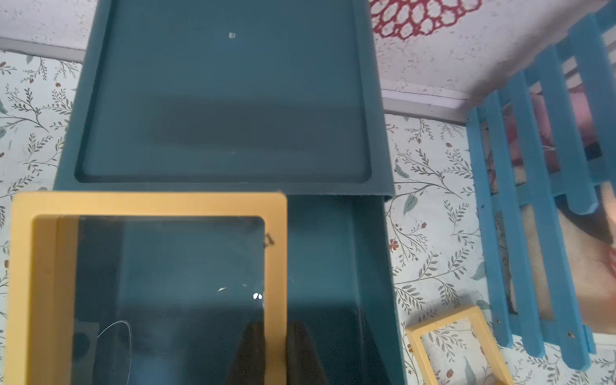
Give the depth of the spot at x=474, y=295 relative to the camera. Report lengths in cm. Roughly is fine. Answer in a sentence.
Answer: The range from the camera to the spot at x=474, y=295 is 38 centimetres.
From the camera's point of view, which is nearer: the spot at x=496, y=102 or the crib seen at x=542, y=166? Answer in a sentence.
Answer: In the depth comparison of the spot at x=496, y=102 and the crib seen at x=542, y=166, the closer one is the crib seen at x=542, y=166.
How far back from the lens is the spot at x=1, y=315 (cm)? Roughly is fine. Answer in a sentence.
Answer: The spot at x=1, y=315 appears at a camera distance of 29 centimetres.
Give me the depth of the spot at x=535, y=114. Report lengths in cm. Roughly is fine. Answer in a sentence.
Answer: In camera coordinates, the spot at x=535, y=114 has a depth of 35 centimetres.
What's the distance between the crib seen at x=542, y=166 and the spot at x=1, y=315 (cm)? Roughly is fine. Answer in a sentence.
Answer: The crib seen at x=542, y=166 and the spot at x=1, y=315 sit about 66 centimetres from each other.
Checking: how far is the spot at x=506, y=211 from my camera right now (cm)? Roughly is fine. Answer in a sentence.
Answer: The camera is separated from the spot at x=506, y=211 by 36 centimetres.
